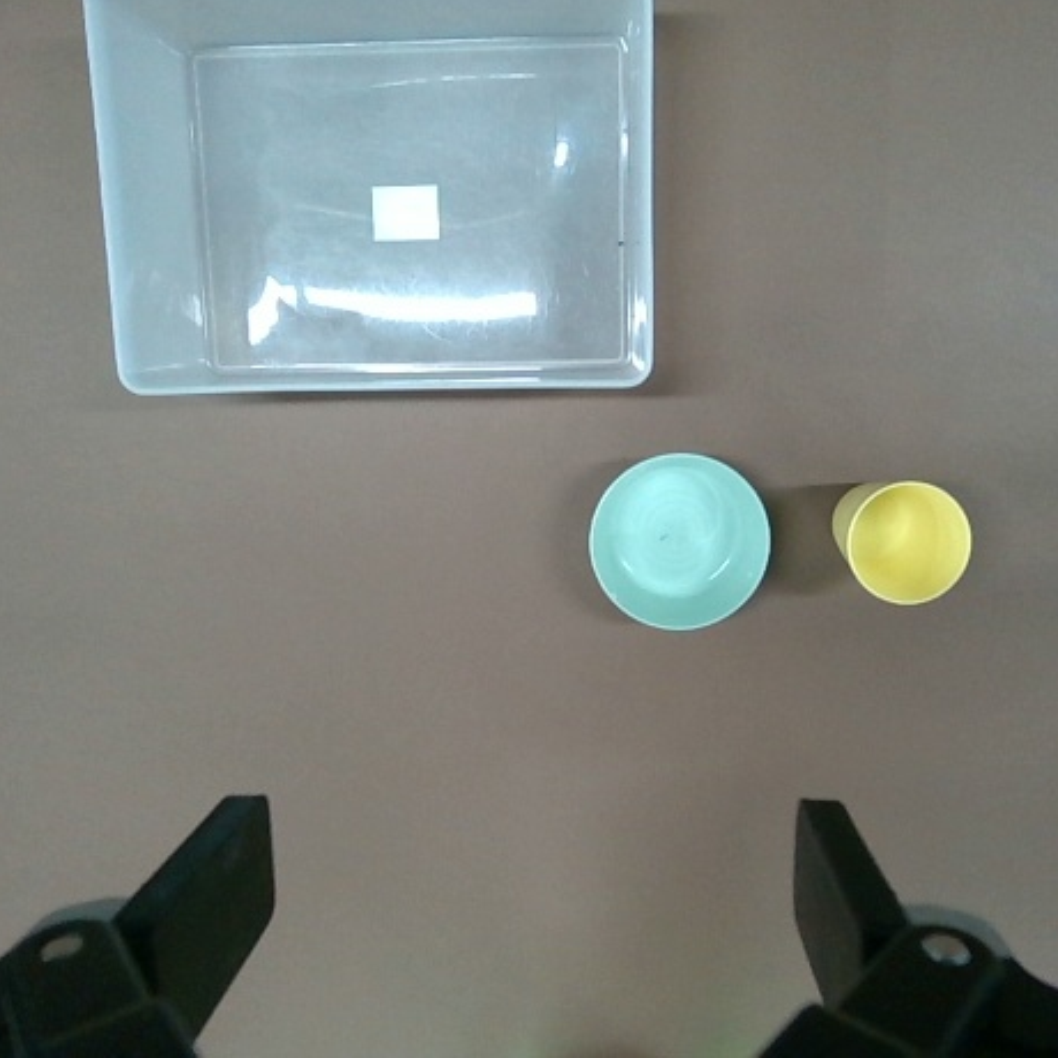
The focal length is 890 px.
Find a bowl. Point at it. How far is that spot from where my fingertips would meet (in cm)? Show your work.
Where the fingertips would meet: at (533, 853), depth ≈ 16.4 cm
Bowl: at (677, 541), depth ≈ 62.6 cm
Forward = object depth - fingertip depth = 62.6 - 16.4 = 46.2 cm
Right of the fingertips ≈ 7.2 cm
Down from the fingertips ≈ -4.4 cm
Total distance = √(forward² + right² + down²) = √(46.2² + 7.2² + (-4.4)²) = 47.0 cm
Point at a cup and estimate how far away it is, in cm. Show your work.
Pixel: (905, 541)
Opposite edges: (836, 543), (971, 543)
Apparent size = 971 - 836 = 135 px
Real size ≈ 8.2 cm
Distance = focal length · real size / apparent size = 890 · 8.2 / 135 = 54.1 cm
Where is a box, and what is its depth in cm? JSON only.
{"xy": [376, 173], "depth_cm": 60.4}
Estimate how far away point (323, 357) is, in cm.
62.3
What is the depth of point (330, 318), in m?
0.619
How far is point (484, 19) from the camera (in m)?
0.557
